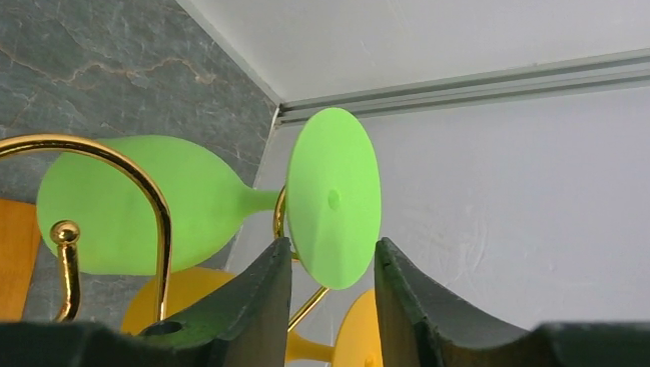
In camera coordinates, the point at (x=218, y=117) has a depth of 58.8 centimetres.
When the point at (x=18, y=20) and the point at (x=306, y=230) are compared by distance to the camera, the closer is the point at (x=306, y=230).
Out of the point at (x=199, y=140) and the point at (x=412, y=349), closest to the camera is the point at (x=412, y=349).
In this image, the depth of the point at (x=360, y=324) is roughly 20.1 centimetres.
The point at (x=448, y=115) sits 58.2 centimetres from the camera.
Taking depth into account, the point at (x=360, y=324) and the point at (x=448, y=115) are 43.9 centimetres apart.
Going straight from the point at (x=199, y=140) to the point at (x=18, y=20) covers 22.0 centimetres.
